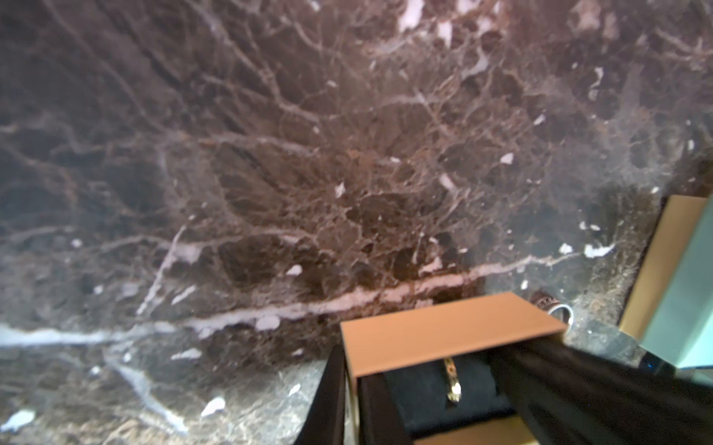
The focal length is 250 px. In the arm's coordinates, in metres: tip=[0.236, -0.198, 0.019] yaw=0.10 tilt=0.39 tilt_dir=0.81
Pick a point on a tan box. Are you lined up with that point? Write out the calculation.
Tan box: at (443, 331)
Where the gripper would land: (345, 343)
Offset right in the image ≈ 0.029 m
Offset up in the image ≈ 0.013 m
Image right, in the arm's axes = (cos(yaw), sin(yaw)) = (cos(0.10), sin(0.10)) = (0.995, 0.100)
Image up, in the arm's axes = (-sin(yaw), cos(yaw)) = (-0.100, 0.995)
Move = offset right × image right + offset up × image up = 0.029 × (0.995, 0.100) + 0.013 × (-0.100, 0.995) = (0.028, 0.016) m
New position = tip + move = (0.236, -0.198) + (0.028, 0.016) = (0.264, -0.182) m
Length of the move = √(0.028² + 0.016²) = 0.032 m
Lined up (within 0.02 m)? 0.032 ≥ 0.02, so no
